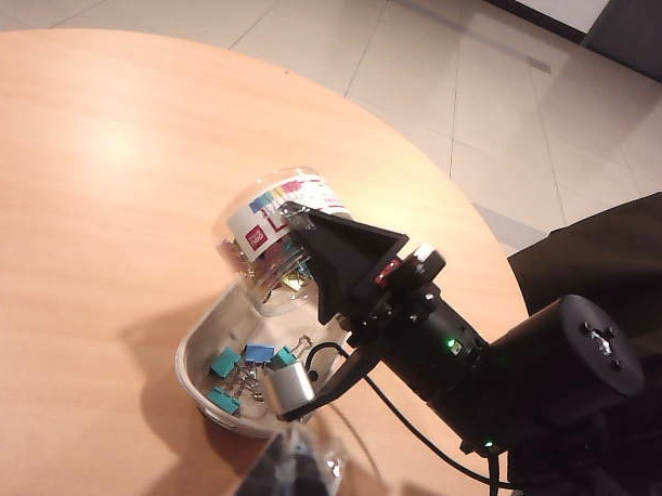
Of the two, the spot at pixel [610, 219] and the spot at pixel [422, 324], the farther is the spot at pixel [610, 219].
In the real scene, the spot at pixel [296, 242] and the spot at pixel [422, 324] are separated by 95 mm, point to point.
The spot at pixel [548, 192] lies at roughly 2401 mm from the camera.
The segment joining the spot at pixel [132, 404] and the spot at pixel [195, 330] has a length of 74 mm.
